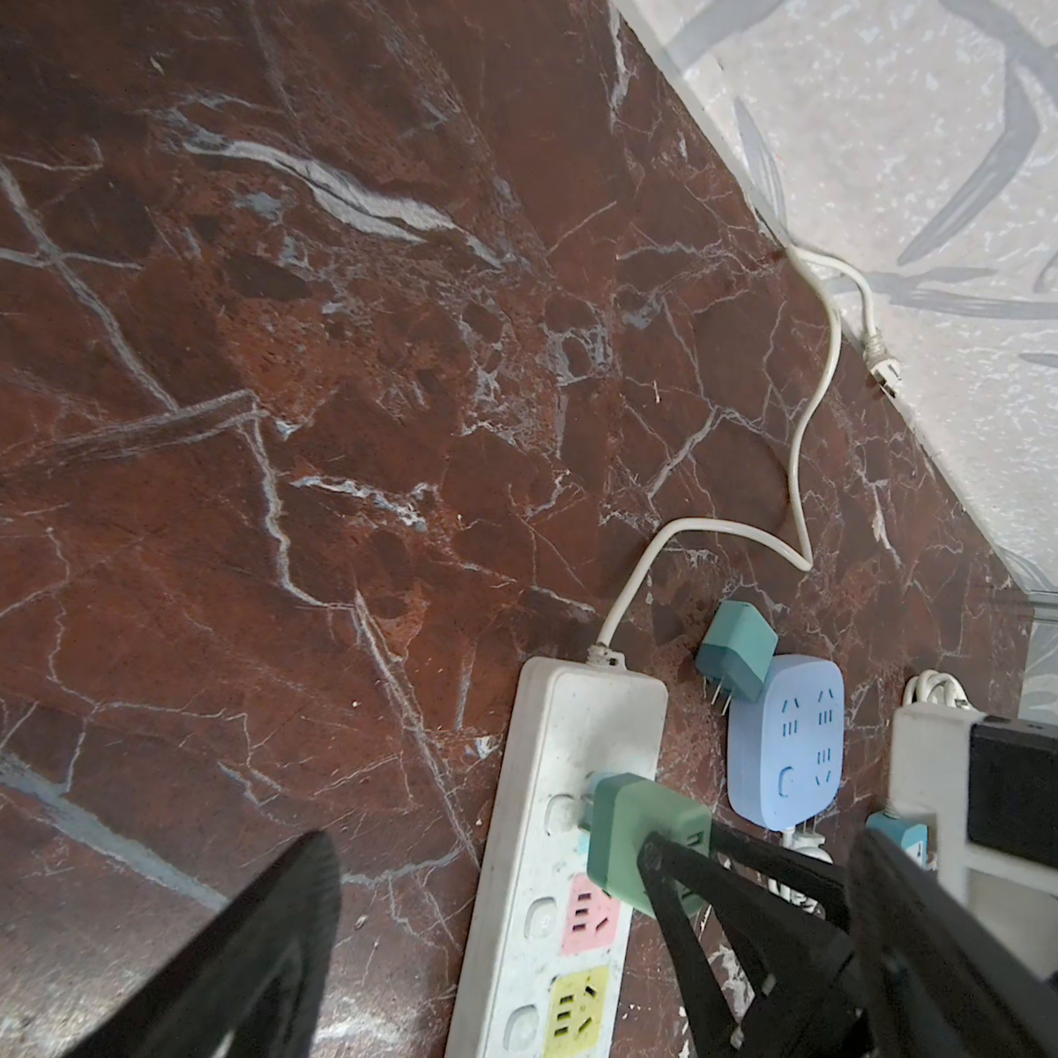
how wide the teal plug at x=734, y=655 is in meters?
0.046 metres
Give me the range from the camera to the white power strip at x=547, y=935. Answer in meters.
0.266 metres
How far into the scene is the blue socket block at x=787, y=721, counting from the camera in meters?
0.384 metres
